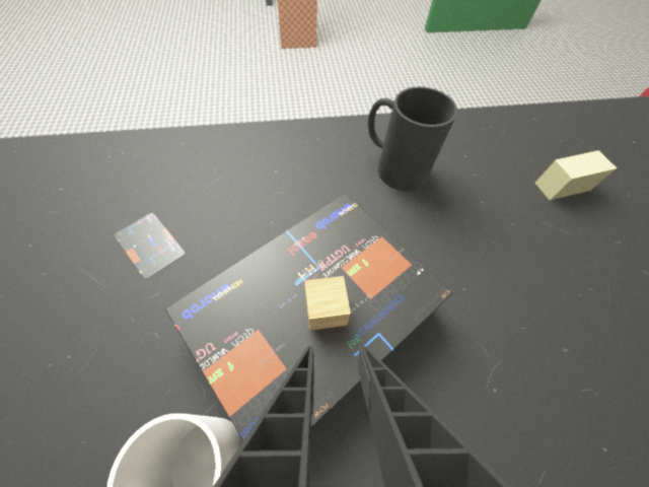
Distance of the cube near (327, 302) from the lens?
27.2 centimeters
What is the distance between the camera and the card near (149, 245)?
39.9 centimeters
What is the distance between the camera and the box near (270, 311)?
30.2 centimeters
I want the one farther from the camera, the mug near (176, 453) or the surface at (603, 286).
the surface at (603, 286)
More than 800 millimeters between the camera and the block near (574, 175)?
no
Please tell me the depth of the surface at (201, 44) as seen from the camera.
218.4 centimeters
